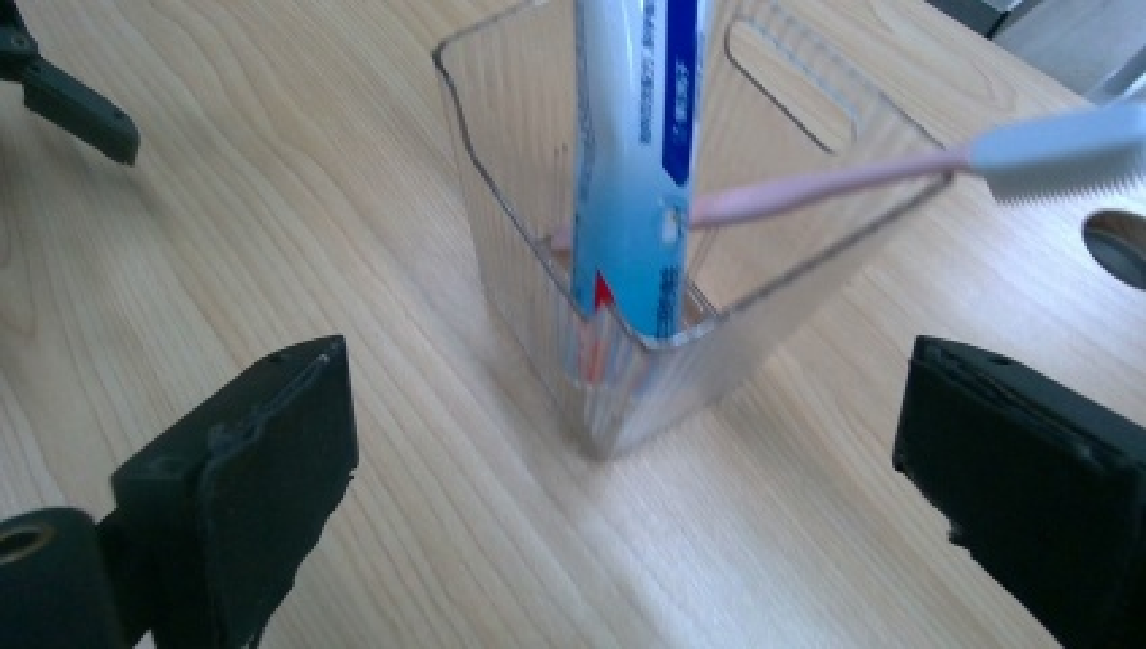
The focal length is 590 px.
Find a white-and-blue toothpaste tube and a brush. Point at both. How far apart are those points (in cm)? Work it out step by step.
White-and-blue toothpaste tube: pixel (639, 33), depth ≈ 15.7 cm
Brush: pixel (1068, 155), depth ≈ 14.4 cm
Difference in the image plane ≈ 11.1 cm
Depth difference = 15.7 − 14.4 = 1.3 cm
Straight-line distance = √(difference in the image plane² + depth difference²) = √(11.1² + 1.3²) = 11.2 cm
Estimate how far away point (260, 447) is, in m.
0.07
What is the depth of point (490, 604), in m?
0.19
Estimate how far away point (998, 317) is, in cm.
25.9
